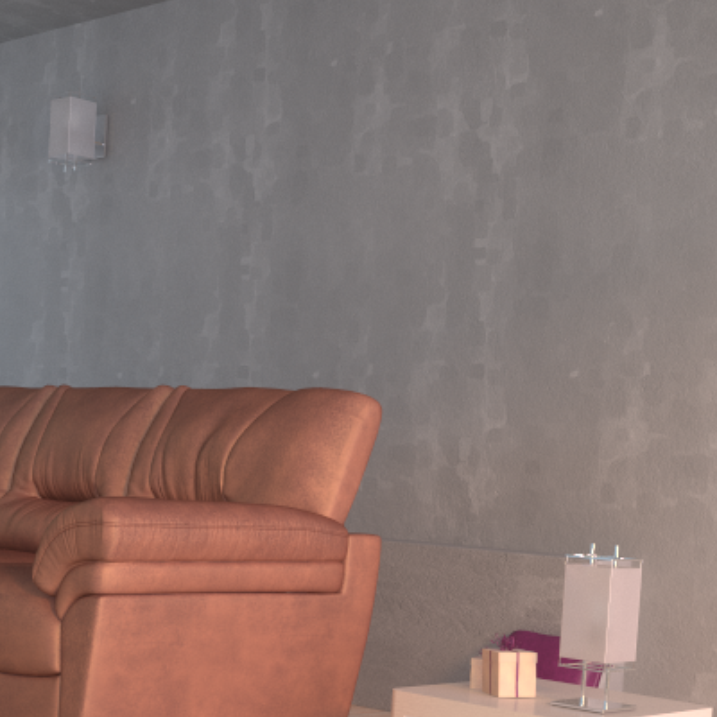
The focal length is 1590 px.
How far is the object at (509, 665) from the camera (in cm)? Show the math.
Endpoints: (509, 639), (509, 698)
True span ≈ 13.8 cm
Span in pixels = 698 - 639 = 59 px
Depth = focal length * true span / span in pixels = 1590 * 13.8 / 59 = 371.9 cm
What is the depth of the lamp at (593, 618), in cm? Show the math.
Endpoints: (594, 546), (582, 711)
True span ≈ 37.4 cm
Span in pixels = sqrt((594 - 582)^2 + (711 - 546)^2) = 165 px
Depth = focal length * true span / span in pixels = 1590 * 37.4 / 165 = 360.4 cm
